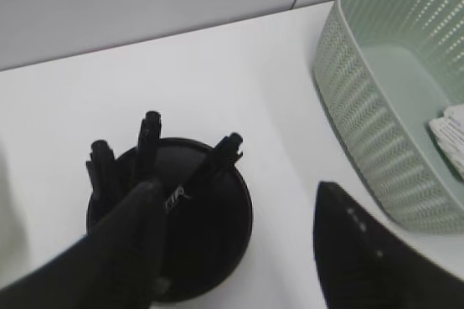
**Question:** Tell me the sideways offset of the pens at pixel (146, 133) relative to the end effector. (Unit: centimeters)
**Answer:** 4.5 left

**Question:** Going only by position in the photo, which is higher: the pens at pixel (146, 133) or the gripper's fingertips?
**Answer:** the pens at pixel (146, 133)

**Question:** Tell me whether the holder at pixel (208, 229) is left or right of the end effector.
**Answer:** left

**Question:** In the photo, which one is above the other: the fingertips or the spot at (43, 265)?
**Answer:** the fingertips

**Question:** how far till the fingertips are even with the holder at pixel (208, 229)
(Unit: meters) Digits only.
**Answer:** 0.091

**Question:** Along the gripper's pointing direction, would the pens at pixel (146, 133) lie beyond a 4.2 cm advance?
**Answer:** yes

